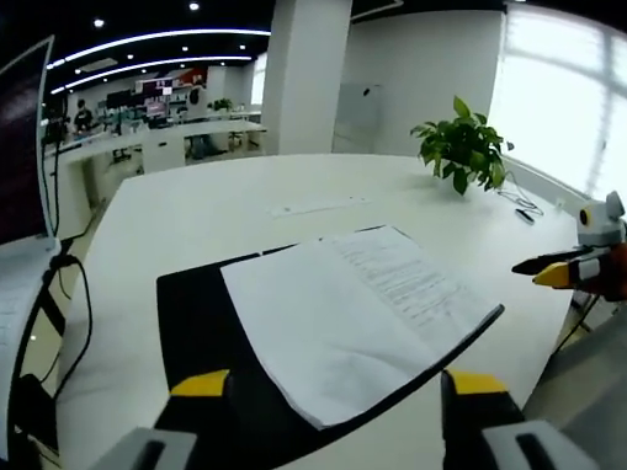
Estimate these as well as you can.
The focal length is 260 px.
The distance between the lens and point (232,370) is 24.4 centimetres.
Comparing point (509,119) with point (384,57), the nearer to the camera is point (509,119).
Seen from the camera, point (368,254) lies at a depth of 45.4 centimetres.
The distance separating point (165,400) and point (384,57) is roughly 372.2 centimetres.
The distance between the lens and point (165,400) is 19.7 centimetres.
Seen from the camera, point (176,113) lies at a depth of 405.3 centimetres.
